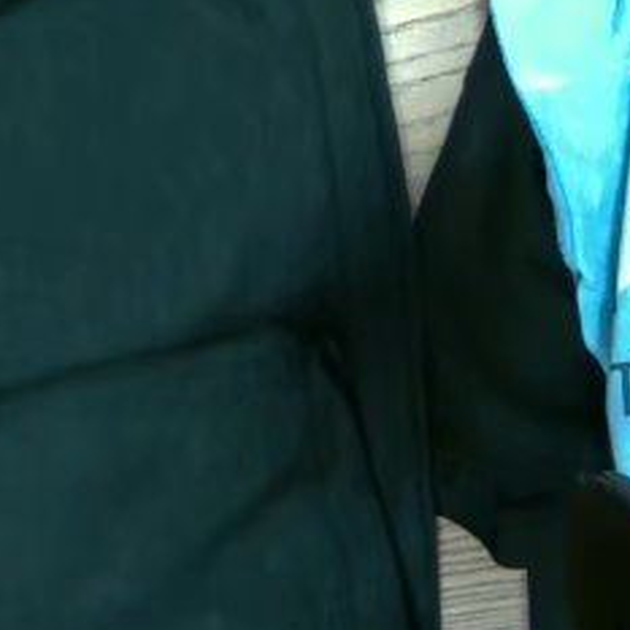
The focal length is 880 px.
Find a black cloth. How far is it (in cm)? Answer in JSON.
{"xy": [517, 377], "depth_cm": 26.1}
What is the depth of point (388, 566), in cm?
28.0
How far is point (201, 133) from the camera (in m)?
0.28
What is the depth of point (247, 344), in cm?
28.1
